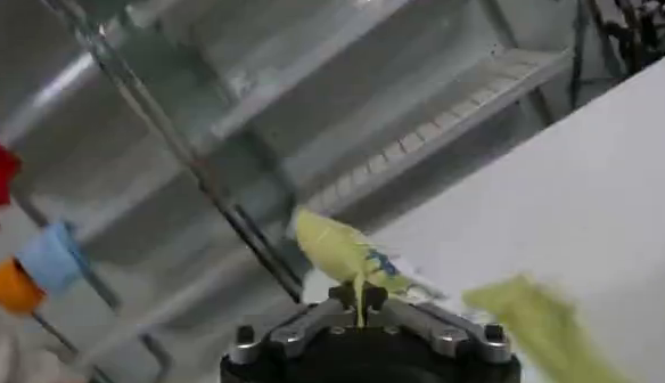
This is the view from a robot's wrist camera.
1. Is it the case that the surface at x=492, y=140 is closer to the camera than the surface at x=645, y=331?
no
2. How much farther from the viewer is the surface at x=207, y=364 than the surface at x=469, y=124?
about 1.9 ft
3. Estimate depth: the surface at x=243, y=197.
about 4.5 ft
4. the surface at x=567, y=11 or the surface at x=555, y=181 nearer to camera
the surface at x=555, y=181
